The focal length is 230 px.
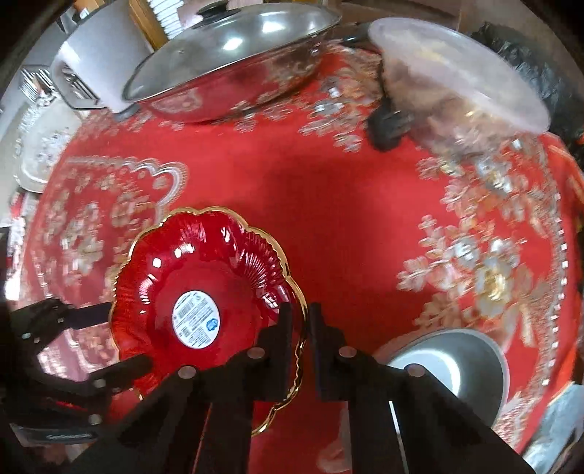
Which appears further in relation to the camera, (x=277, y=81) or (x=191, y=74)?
(x=191, y=74)

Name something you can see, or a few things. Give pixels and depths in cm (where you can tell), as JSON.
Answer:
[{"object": "white kettle", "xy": [98, 58]}, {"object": "red scalloped plate", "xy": [197, 291], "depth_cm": 15.7}, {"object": "lidded plastic container", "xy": [460, 73]}, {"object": "lidded steel pan", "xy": [233, 61]}, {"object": "steel bowl", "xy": [453, 368], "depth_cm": 10.7}, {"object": "red tablecloth", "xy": [347, 204], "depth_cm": 16.1}]

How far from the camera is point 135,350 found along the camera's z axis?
0.13 m

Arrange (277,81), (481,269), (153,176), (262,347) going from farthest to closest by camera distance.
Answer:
(153,176), (277,81), (481,269), (262,347)

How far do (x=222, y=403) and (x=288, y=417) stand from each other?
10.5 cm

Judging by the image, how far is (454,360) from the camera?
10.5 centimetres

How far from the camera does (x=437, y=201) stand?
15.1 cm

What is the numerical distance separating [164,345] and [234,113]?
230 millimetres

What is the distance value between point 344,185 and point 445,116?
0.328 feet

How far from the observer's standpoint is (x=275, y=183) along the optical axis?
17.5 centimetres

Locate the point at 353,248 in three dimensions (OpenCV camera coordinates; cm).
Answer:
(3.8, -0.2, 15.2)

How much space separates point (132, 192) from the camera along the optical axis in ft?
0.67

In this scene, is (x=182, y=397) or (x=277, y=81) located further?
(x=277, y=81)

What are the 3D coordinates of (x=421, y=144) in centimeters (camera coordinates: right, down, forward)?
(11.0, -9.5, 16.2)

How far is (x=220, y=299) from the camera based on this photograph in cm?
15.3

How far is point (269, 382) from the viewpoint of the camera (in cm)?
6.8

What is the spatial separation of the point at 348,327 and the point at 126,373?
0.507ft

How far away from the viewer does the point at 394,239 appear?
14.9 centimetres
